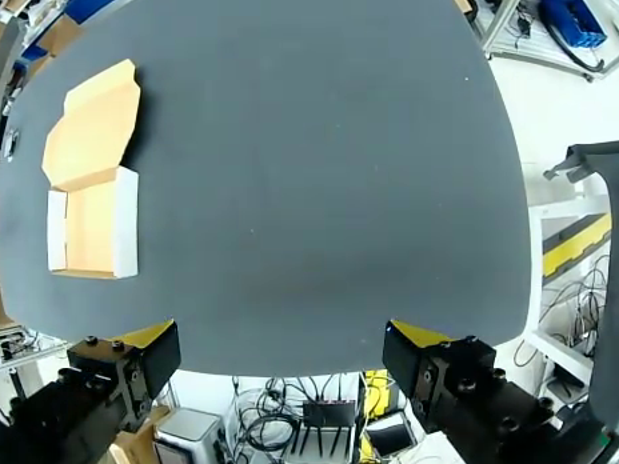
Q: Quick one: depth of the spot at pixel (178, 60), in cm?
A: around 32cm
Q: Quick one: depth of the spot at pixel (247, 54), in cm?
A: around 31cm
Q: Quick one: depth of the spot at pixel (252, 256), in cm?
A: around 30cm
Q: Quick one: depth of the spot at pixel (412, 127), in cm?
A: around 28cm
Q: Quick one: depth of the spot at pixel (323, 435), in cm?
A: around 89cm
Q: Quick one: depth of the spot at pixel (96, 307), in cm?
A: around 34cm
